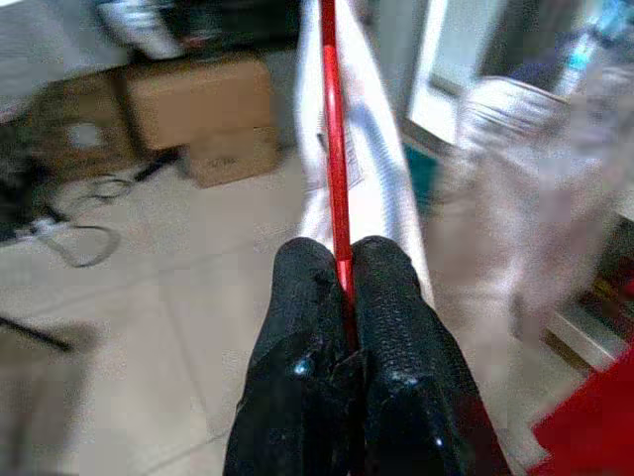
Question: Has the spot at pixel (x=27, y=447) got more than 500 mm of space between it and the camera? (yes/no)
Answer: Yes.

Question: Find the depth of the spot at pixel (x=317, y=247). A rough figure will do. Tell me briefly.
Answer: Approximately 91 mm.

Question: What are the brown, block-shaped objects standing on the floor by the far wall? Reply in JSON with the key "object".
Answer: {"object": "cardboard boxes"}

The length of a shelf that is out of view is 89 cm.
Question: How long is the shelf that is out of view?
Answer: The shelf is 89 cm long.

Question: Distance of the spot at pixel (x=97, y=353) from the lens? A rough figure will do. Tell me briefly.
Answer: Roughly 994 mm from the viewpoint.

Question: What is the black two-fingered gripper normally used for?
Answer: It is used for grasping and holding objects.

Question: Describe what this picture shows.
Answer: Two black gripper fingers hold a thin red rod above a pale tiled floor, with a whitish cloth, brown boxes and loose cables in a cluttered room behind.

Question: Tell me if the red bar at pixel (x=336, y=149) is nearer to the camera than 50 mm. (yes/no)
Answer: No.

